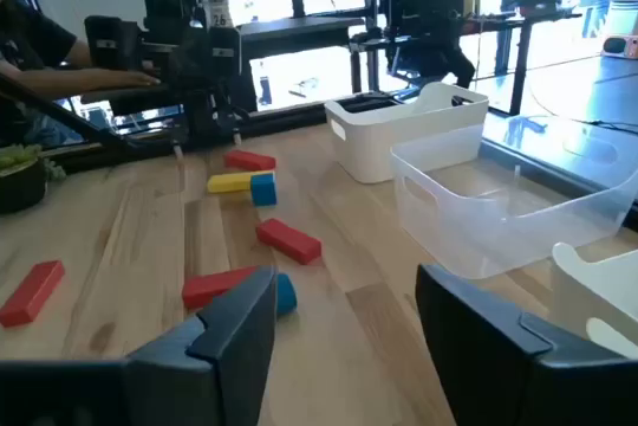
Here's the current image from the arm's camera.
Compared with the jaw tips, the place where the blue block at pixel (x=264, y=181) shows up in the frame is higher.
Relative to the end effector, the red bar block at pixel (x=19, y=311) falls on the left.
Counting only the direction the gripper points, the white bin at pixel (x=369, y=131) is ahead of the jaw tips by 36.5 cm.
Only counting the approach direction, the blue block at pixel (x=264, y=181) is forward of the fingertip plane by 36.2 cm.
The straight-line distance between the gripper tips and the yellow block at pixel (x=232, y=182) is 42.8 cm.
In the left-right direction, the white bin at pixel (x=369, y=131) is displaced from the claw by 5.6 cm to the right.
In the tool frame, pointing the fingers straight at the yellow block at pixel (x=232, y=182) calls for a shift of 12.0 cm to the left and 8.6 cm down.
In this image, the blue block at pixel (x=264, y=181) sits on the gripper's left.
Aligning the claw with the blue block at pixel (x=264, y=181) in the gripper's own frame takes 7.1 cm to the left and 7.3 cm down.
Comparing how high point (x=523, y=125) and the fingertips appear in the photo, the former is higher.
